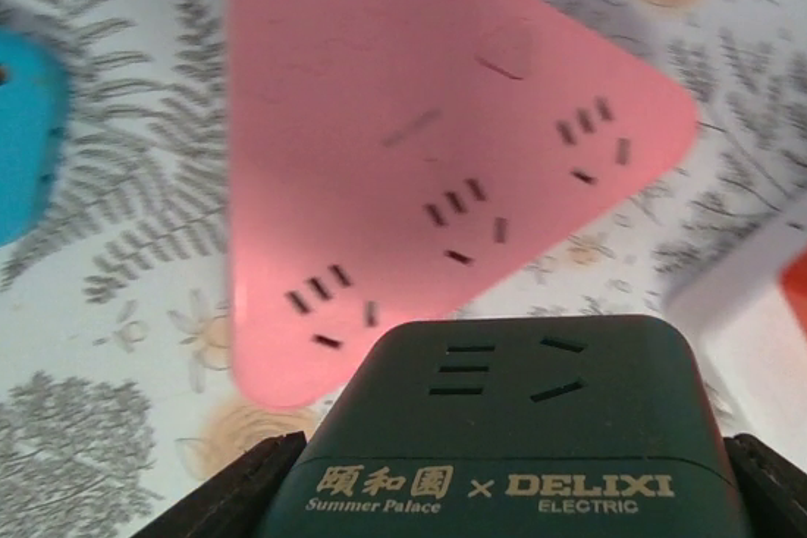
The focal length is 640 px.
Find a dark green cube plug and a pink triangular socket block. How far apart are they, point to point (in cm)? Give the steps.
Dark green cube plug: pixel (501, 477), depth ≈ 7.1 cm
Pink triangular socket block: pixel (413, 169), depth ≈ 16.2 cm
Offset across the image ≈ 4.9 cm
Depth offset = 16.2 - 7.1 = 9.1 cm
Distance = √(offset across the image² + depth offset²) = √(4.9² + 9.1²) = 10.3 cm
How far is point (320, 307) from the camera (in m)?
0.166
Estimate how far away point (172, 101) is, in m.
0.177
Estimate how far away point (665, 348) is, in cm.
9.9
